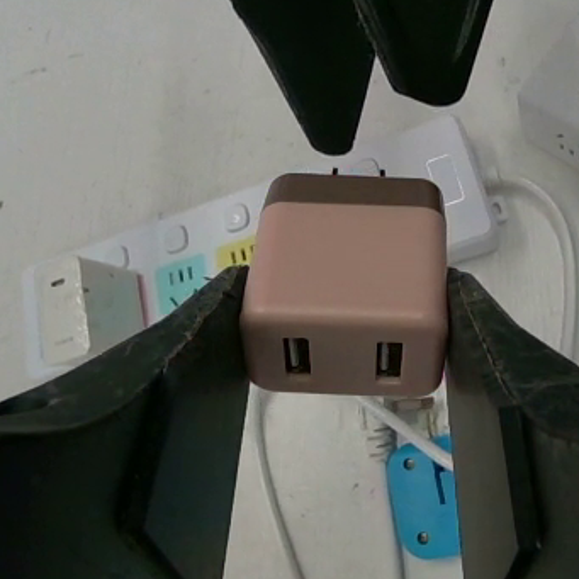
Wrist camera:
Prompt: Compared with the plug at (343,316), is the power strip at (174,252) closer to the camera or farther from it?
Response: farther

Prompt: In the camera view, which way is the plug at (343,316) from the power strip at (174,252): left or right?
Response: right

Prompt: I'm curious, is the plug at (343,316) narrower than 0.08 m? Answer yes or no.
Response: yes

